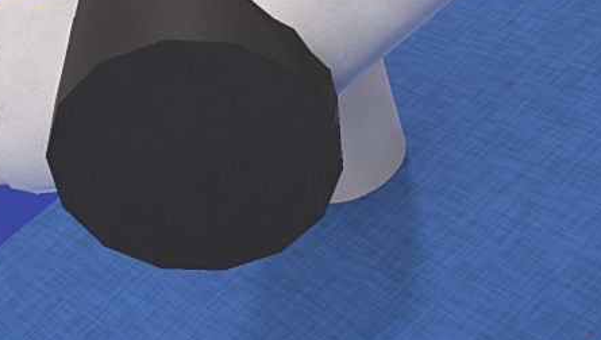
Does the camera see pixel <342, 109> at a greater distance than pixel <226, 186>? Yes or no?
Yes.

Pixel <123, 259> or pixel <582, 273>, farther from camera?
Checking pixel <123, 259> against pixel <582, 273>, the farther from the camera turns out to be pixel <123, 259>.

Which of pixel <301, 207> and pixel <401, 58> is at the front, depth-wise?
Pixel <301, 207> and pixel <401, 58> differ in depth, and the closer of them is pixel <301, 207>.

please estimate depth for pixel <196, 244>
From the viewpoint of this photo, pixel <196, 244> is 19.5 in away.

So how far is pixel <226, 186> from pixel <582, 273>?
distance from pixel <226, 186> to pixel <582, 273> is roughly 8.2 in

